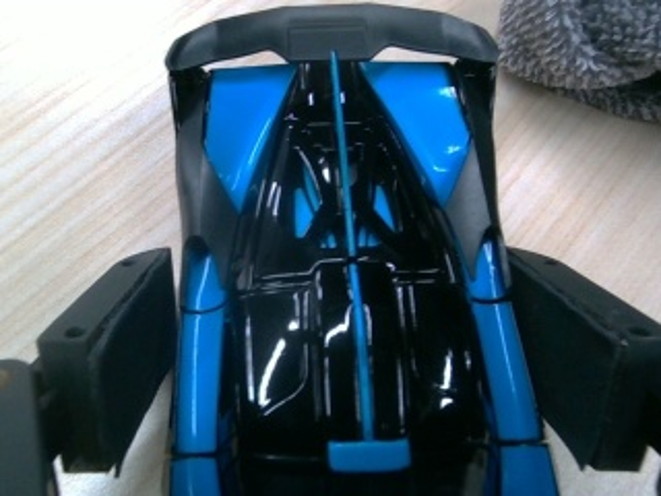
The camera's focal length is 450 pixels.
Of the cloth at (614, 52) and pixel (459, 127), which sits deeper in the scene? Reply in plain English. The cloth at (614, 52) is the farther one.
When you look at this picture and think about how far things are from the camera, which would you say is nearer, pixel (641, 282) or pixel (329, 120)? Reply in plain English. Should be pixel (329, 120).
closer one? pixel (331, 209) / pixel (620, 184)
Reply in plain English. Going with pixel (331, 209).
